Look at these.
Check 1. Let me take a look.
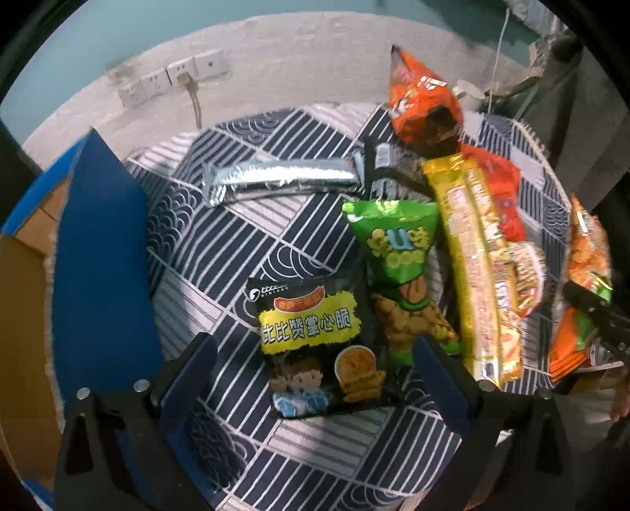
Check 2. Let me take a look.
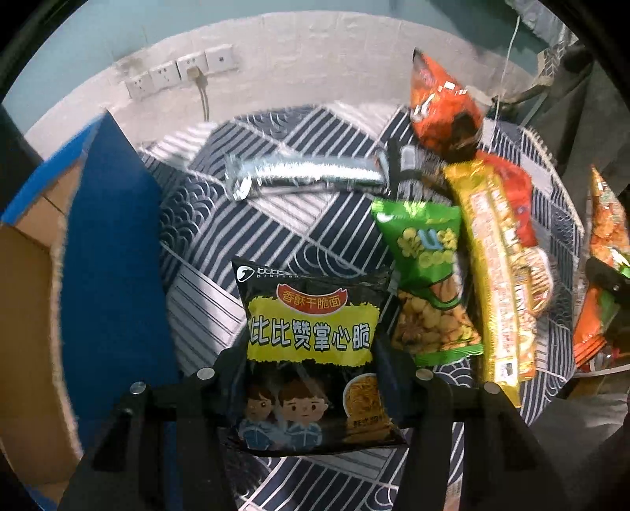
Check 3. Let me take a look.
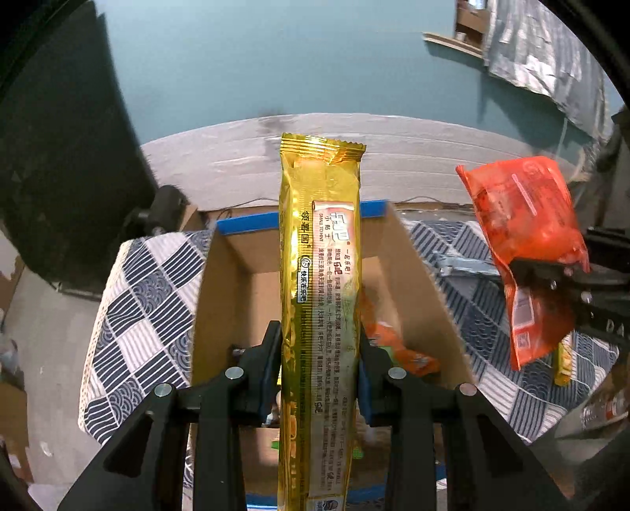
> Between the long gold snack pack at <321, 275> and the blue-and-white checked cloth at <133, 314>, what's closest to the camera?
The long gold snack pack
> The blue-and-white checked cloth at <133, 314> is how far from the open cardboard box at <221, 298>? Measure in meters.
0.206 meters
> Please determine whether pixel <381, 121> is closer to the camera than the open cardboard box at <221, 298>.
No
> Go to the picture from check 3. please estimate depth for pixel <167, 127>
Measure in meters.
0.638 meters
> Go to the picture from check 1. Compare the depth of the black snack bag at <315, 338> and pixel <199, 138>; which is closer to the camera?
The black snack bag at <315, 338>
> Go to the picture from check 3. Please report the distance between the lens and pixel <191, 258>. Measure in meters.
0.385 meters
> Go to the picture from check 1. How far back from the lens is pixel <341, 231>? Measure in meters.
0.209 meters
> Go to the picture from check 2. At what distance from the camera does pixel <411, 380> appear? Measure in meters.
0.074 meters
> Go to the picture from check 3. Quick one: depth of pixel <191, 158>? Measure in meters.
0.758 meters
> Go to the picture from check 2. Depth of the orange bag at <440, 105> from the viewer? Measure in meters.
0.187 meters
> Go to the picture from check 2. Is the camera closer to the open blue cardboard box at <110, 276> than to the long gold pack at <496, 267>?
Yes
